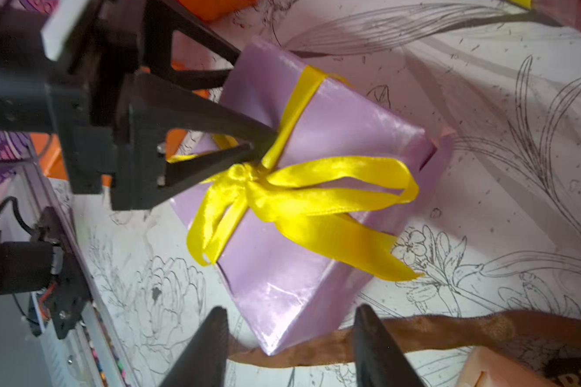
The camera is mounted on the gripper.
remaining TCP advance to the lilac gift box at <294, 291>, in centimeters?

4.1 cm

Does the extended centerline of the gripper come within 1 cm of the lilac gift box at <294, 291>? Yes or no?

no

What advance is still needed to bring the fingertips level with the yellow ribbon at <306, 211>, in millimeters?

53 mm

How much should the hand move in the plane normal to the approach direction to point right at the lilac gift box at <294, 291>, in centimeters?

0.2 cm to the right / 3.5 cm down

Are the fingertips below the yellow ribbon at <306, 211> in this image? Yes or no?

yes

